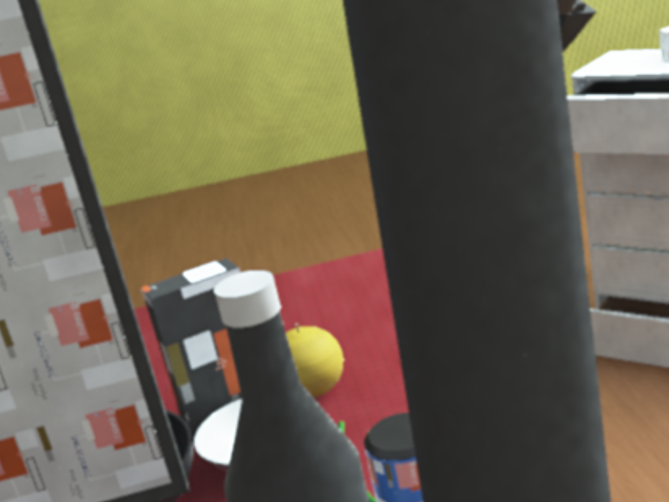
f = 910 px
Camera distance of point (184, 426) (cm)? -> 82.4 centimetres.
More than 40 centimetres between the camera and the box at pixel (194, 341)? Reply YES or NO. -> YES.
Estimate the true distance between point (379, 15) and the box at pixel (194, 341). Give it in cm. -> 61.3 centimetres.
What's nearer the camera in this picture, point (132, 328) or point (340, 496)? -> Point (340, 496).
